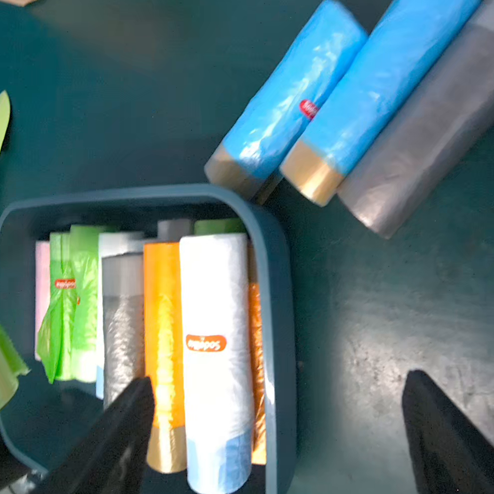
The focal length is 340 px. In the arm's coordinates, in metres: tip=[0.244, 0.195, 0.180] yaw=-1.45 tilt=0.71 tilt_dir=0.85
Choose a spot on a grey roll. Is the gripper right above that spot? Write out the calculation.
Grey roll: at (453, 102)
Going straight down, the gripper lands at: (385, 298)
Offset right in the picture ≈ 0.044 m
Offset up in the picture ≈ 0.116 m
Picture right, in the arm's axes = (cos(yaw), sin(yaw)) = (cos(-1.45), sin(-1.45)) = (0.121, -0.993)
Picture up, in the arm's axes = (-sin(yaw), cos(yaw)) = (0.993, 0.121)
Move = offset right * picture right + offset up * picture up = 0.044 * (0.121, -0.993) + 0.116 * (0.993, 0.121) = (0.121, -0.030) m
New position = tip + move = (0.244, 0.195) + (0.121, -0.030) = (0.365, 0.165) m
Distance to move = sqrt(0.121^2 + (-0.030)^2) = 0.125 m
Lined up (within 0.02 m)? 0.125 >= 0.02, so no
